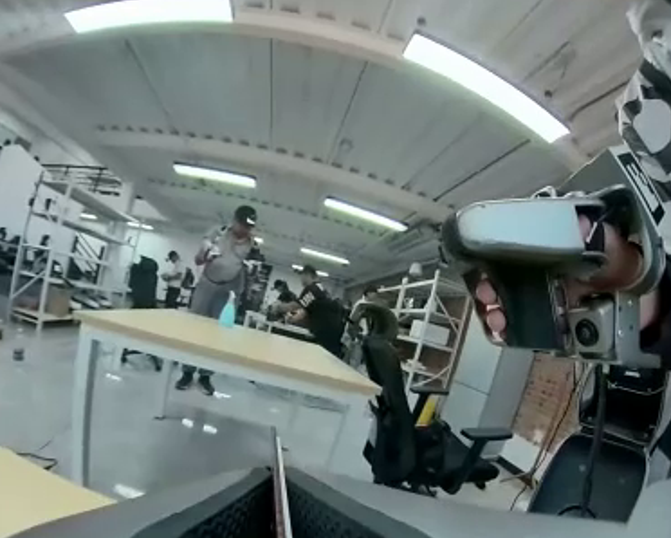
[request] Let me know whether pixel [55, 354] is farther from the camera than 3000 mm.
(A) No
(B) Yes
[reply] (A)
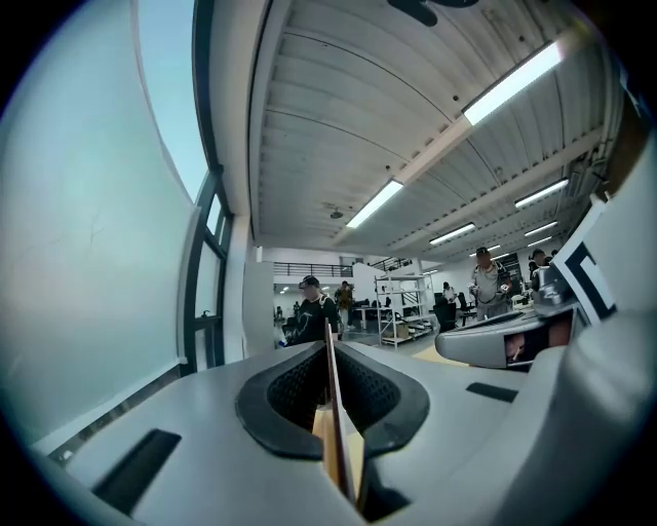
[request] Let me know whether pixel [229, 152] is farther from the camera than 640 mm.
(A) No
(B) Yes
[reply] (B)
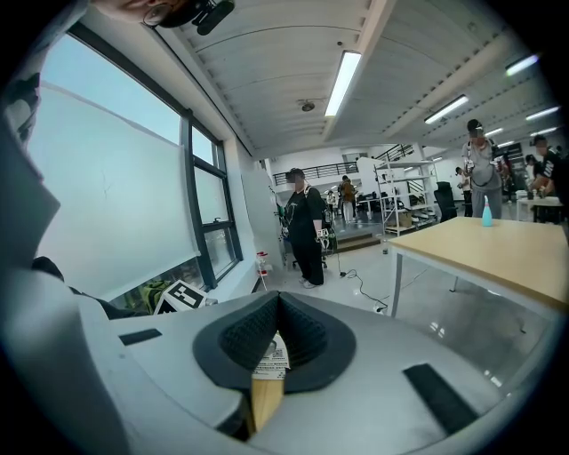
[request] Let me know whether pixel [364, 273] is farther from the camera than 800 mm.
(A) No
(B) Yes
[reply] (B)
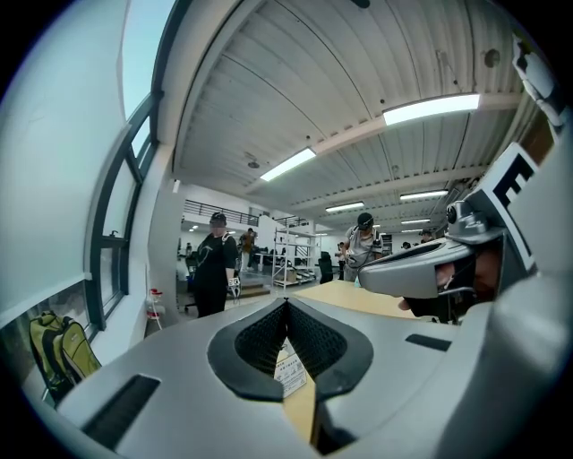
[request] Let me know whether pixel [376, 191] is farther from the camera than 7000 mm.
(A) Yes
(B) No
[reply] (B)
